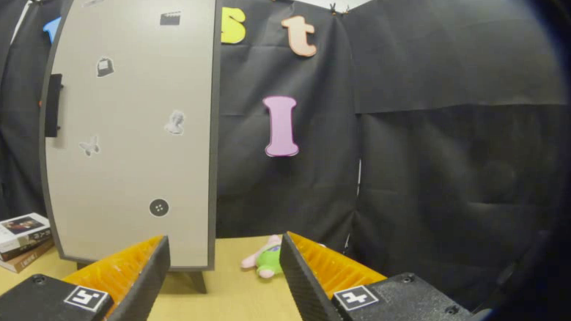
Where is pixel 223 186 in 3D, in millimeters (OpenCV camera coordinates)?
(-291, 144, 1094)

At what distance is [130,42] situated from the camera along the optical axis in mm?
353

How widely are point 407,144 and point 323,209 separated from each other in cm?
58.4

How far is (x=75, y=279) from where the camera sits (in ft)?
0.196

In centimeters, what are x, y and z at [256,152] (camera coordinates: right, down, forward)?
(-13.6, -4.5, 112.0)

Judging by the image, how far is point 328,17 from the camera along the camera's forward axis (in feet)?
3.757

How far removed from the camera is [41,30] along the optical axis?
49.4 centimetres

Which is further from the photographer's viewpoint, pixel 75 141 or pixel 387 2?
pixel 387 2

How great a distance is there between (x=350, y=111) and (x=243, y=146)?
63.0 cm

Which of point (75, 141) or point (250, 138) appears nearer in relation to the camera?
point (75, 141)

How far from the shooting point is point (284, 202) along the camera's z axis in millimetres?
1186

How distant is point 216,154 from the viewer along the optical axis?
1.540 feet

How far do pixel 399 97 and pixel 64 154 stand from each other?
1279mm

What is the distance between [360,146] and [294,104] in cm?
47.7

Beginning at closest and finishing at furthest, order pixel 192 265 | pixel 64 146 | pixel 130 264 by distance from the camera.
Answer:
1. pixel 130 264
2. pixel 64 146
3. pixel 192 265

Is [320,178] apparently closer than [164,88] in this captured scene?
No

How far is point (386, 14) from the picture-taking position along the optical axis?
3.033ft

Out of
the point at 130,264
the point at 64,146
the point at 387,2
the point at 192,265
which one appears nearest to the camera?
the point at 130,264

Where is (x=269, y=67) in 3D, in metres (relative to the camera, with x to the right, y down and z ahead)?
(-0.059, -0.518, 1.086)

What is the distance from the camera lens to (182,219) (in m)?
0.466

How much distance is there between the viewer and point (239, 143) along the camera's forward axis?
3.587ft

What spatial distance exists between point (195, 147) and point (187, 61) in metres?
0.210

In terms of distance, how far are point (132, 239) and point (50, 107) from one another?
0.380 metres
